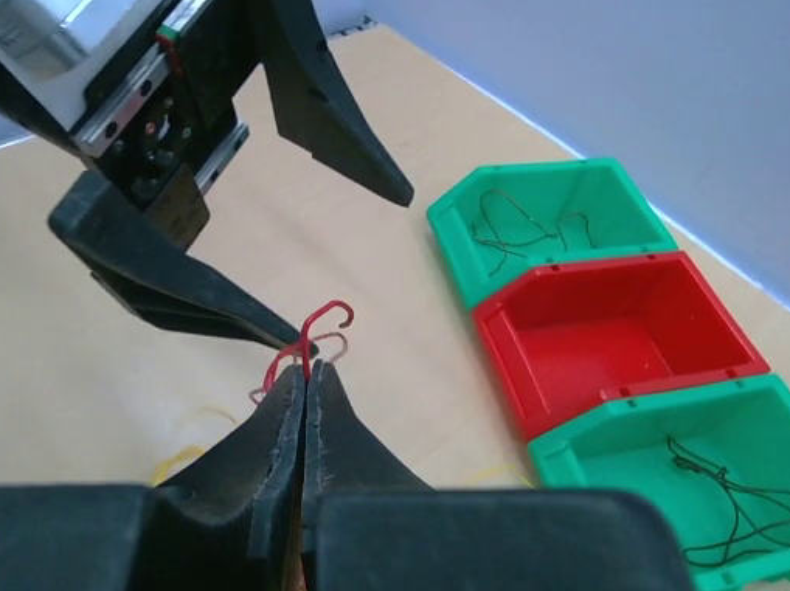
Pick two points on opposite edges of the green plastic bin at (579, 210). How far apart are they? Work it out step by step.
True size ≈ 18.2 cm
Opposite edges: (441, 247), (636, 191)
Apparent size = √((636 − 441)² + (247 − 191)²) = 203 px
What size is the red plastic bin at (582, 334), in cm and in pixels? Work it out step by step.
True size ≈ 18.1 cm
Opposite edges: (493, 365), (717, 301)
Apparent size = √((717 − 493)² + (365 − 301)²) = 233 px
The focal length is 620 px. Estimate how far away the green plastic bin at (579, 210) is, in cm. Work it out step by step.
Depth = focal length × true size ÷ apparent size = 620 × 18.2 ÷ 203 = 55.6 cm
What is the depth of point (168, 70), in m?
0.220
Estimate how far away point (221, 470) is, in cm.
8.3
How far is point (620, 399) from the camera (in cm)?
40.8
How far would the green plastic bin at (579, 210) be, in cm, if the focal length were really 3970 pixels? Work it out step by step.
Depth = focal length × true size ÷ apparent size = 3970 × 18.2 ÷ 203 = 355.9 cm
